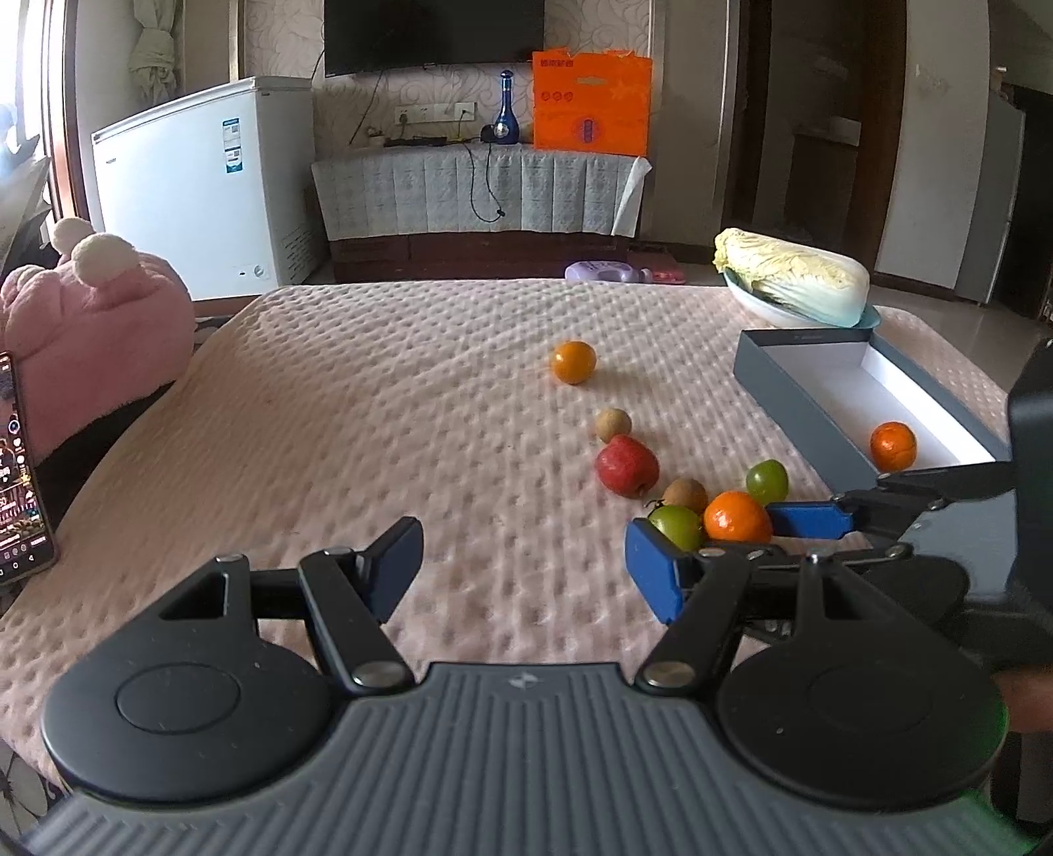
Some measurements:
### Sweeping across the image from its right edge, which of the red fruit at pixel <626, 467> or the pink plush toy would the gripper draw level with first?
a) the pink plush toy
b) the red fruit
b

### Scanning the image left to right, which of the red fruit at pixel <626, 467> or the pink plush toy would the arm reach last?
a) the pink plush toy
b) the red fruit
b

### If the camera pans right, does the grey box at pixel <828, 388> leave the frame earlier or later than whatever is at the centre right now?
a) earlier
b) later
b

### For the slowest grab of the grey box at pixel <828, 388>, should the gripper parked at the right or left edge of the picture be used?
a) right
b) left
b

